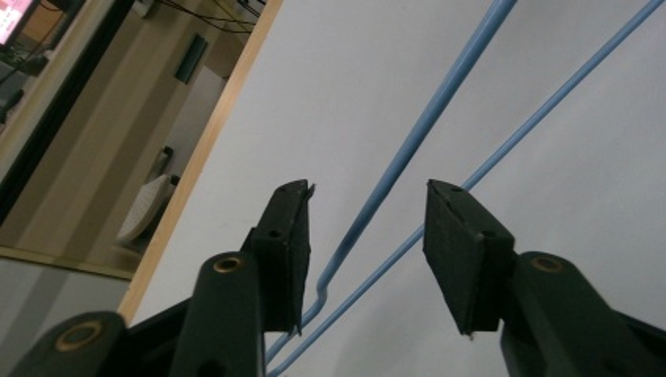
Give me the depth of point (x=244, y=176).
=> 0.351 meters
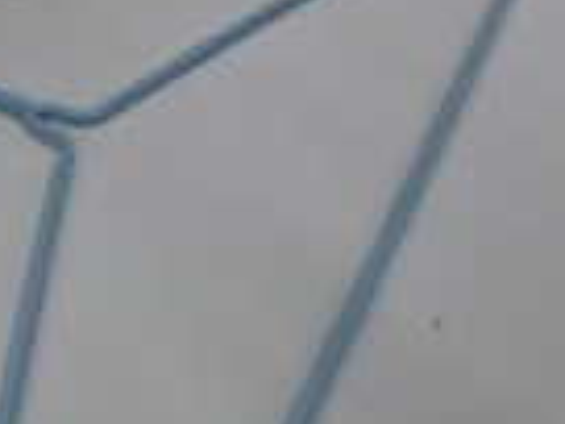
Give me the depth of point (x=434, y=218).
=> 0.263 meters
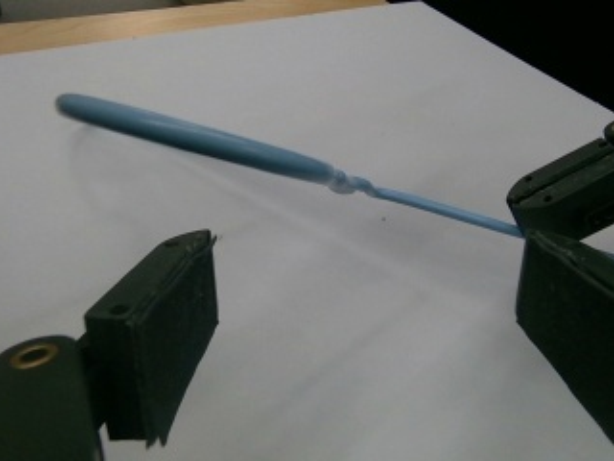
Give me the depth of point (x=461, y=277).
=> 0.243 meters
